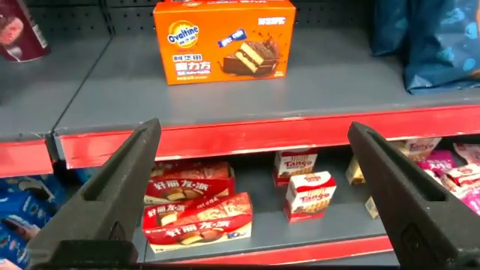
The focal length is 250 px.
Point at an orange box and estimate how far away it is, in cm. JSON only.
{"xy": [226, 37], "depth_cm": 32.7}
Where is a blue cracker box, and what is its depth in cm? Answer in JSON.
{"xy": [43, 186], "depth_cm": 63.0}
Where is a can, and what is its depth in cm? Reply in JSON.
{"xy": [24, 45], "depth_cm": 40.3}
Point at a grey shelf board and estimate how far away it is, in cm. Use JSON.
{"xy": [340, 82], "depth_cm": 37.0}
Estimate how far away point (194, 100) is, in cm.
33.3
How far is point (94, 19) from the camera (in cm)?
48.1
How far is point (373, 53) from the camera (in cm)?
44.1
